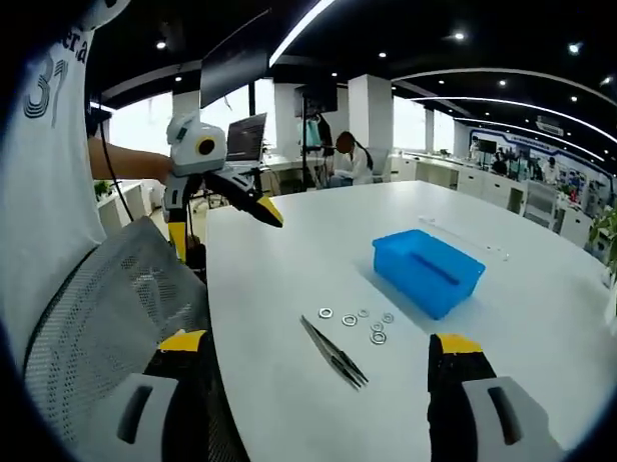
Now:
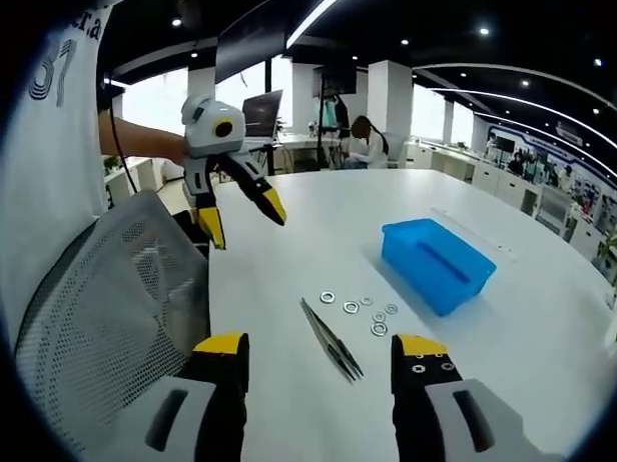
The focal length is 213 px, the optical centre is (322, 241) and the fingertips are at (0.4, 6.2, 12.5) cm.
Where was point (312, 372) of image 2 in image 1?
[317, 383]
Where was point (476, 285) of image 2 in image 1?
[467, 287]
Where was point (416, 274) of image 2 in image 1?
[408, 283]
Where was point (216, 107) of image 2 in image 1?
[199, 126]
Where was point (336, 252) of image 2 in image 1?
[329, 269]
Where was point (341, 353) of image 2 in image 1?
[344, 363]
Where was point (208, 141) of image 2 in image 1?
[192, 159]
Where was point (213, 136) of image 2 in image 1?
[197, 154]
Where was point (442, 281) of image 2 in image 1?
[434, 287]
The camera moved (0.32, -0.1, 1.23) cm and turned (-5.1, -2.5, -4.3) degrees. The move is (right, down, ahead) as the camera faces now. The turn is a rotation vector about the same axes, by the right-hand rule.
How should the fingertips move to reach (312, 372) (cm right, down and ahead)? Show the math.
Match in image 1: (317, 383)
Lens distortion: too large to triangulate
Depth ≈ 17.7 cm
Right of the camera ≈ -1.0 cm
Down from the camera ≈ 12.7 cm
From the fingertips = (right, down, depth) − fingertips = (-1.0, 12.7, 17.7) − (0.4, 6.2, 12.5) = (-1.4, 6.5, 5.2) cm
Between the fingers? no
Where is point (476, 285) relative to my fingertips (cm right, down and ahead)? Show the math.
Match in image 1: (467, 287)
Lens distortion: too large to triangulate
Depth ≈ 21.2 cm
Right of the camera ≈ 19.3 cm
Down from the camera ≈ 5.5 cm
From the fingertips = (right, down, depth) − fingertips = (19.3, 5.5, 21.2) − (0.4, 6.2, 12.5) = (18.9, -0.7, 8.7) cm
Between the fingers? no
